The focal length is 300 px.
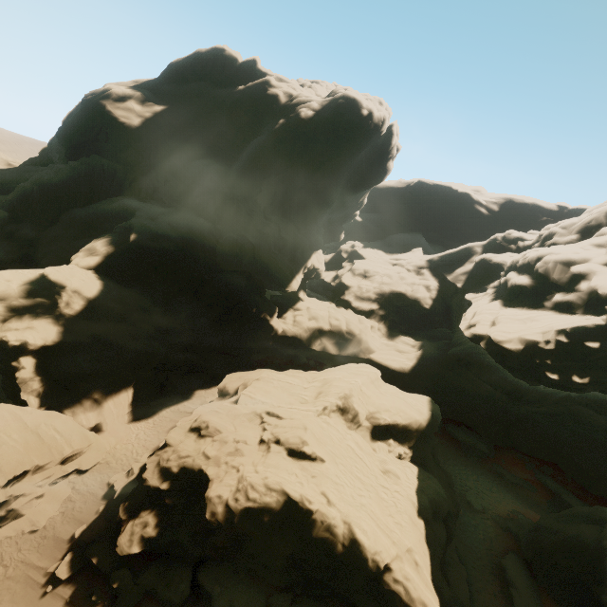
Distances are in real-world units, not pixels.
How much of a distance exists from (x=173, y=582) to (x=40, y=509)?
31.6 feet

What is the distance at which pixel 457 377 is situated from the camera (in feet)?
113

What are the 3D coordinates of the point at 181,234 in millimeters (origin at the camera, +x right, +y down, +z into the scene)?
(-13214, -7455, 32906)

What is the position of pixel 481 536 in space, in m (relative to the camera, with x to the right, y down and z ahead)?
(13.06, 17.09, 22.28)

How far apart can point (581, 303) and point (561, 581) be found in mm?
18166

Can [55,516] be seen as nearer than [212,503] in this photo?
No

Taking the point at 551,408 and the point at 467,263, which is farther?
the point at 467,263

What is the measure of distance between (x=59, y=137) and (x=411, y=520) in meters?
54.8

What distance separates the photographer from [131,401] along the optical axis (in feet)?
80.9

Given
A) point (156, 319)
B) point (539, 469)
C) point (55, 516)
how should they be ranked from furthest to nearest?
point (539, 469)
point (156, 319)
point (55, 516)

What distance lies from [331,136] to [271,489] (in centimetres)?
3570

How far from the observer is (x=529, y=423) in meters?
31.0

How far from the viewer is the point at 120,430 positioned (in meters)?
22.9

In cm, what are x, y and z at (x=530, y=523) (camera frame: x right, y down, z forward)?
(1773, 1714, 2369)

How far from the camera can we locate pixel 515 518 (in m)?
24.6

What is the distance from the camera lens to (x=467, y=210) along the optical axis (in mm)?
63906

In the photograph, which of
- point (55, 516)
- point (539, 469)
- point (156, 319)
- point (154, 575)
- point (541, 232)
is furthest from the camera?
point (541, 232)

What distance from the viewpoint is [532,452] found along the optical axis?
102 ft

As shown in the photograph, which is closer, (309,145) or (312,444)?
(312,444)

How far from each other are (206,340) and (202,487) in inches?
643

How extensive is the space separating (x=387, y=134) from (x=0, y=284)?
44973 millimetres

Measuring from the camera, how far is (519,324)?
918 inches

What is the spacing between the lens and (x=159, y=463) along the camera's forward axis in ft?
58.0
